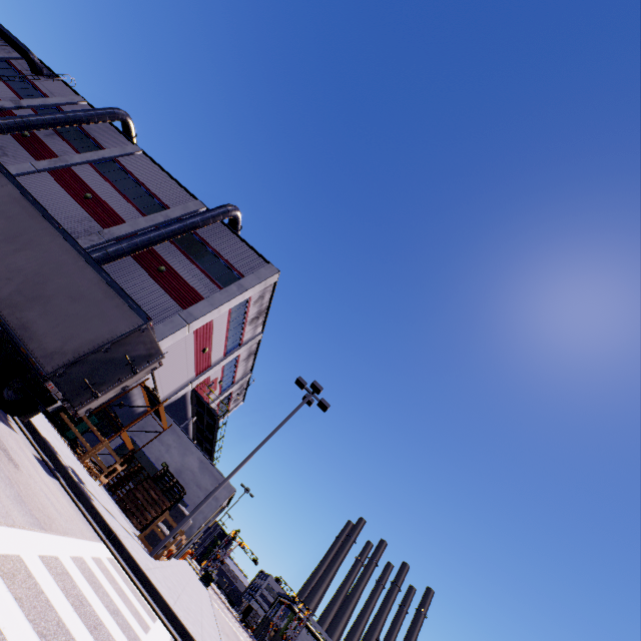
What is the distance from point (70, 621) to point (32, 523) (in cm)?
197

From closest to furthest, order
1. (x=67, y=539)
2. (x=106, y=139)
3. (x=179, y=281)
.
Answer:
(x=67, y=539) → (x=179, y=281) → (x=106, y=139)

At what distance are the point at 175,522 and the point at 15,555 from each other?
41.8ft

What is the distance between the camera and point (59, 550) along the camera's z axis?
17.5 feet

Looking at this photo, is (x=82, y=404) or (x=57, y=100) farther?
(x=57, y=100)

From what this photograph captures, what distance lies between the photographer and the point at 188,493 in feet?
67.7

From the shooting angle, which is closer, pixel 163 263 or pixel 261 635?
pixel 163 263

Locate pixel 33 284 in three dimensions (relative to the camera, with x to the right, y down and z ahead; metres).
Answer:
(-8.13, -1.01, 9.08)

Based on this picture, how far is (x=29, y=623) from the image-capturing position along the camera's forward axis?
10.5 feet

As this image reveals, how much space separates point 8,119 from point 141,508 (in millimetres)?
26378

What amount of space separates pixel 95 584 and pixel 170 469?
17.2 metres

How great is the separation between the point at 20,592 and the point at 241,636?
156 ft

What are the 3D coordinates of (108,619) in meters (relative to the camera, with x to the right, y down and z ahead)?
(-3.36, 4.74, 5.08)

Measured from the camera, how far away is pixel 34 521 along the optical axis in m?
5.25

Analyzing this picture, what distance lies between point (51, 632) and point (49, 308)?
7.92 metres

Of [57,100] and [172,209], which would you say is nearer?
[172,209]

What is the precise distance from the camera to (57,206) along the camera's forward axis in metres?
20.8

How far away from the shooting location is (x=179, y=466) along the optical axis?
70.0 ft

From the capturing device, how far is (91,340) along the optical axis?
8.57m

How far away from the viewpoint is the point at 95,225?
2077 centimetres

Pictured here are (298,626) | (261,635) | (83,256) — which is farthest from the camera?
(261,635)

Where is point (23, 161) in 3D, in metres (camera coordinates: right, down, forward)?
(-20.51, -10.97, 22.14)

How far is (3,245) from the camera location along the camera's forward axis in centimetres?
958
